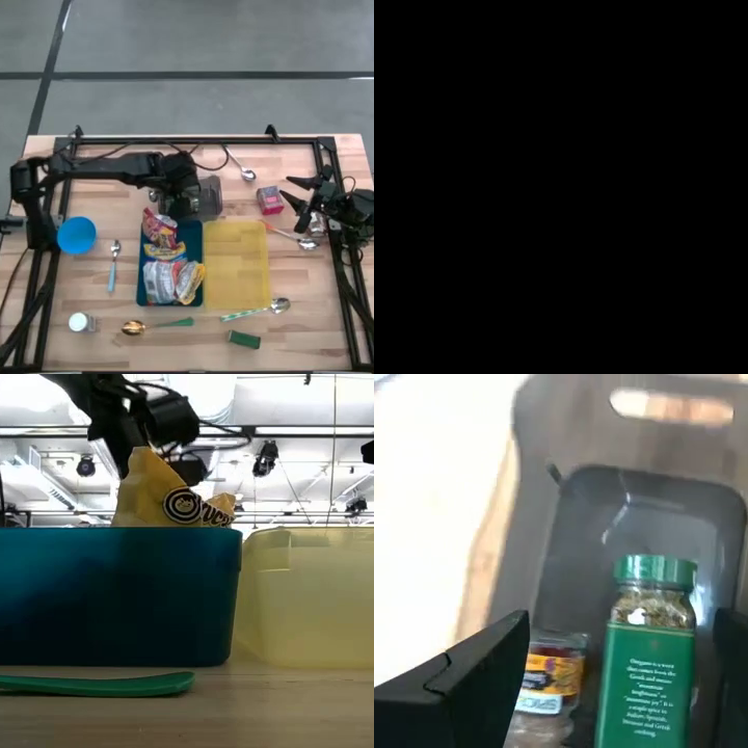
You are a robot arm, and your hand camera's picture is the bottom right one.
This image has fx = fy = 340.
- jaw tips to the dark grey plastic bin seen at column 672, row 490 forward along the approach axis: 12 centimeters
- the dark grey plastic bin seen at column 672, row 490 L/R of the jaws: right
